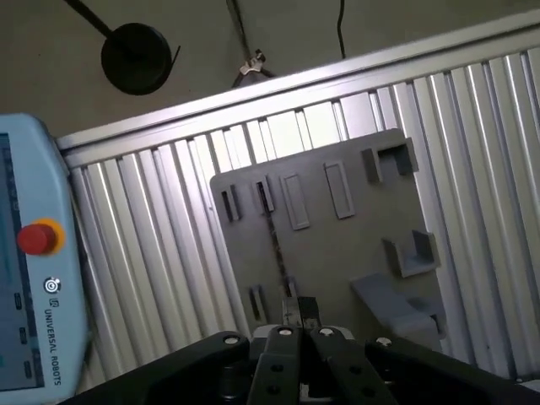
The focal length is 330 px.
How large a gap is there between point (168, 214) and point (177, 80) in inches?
36.00

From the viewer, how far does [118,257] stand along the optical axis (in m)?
0.36

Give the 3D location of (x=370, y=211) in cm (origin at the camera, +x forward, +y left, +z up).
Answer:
(34.5, -10.4, -0.5)

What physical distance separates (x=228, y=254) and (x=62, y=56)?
117.9 centimetres

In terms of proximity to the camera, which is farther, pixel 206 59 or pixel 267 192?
pixel 206 59

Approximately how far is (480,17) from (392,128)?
112.4 cm

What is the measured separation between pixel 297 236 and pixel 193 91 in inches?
37.05

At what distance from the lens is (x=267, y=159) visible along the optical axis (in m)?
0.35

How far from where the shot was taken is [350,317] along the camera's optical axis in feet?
1.16

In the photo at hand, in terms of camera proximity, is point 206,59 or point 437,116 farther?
point 206,59

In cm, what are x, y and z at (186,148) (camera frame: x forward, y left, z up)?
(35.2, 8.9, 6.1)

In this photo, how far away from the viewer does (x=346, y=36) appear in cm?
111.3

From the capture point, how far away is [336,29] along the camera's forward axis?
1109mm

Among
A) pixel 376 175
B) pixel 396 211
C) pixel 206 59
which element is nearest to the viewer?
pixel 376 175

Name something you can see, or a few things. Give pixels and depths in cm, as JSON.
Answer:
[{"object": "ribbed aluminium table", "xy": [153, 219], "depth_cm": 35.7}, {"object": "pale blue teach pendant", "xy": [29, 279], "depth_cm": 33.0}, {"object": "red button", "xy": [38, 238], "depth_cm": 31.0}, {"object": "grey holder plate", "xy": [337, 245], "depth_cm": 34.7}]

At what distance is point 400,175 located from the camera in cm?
34.4

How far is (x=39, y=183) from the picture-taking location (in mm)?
324

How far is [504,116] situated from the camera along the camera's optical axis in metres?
0.34
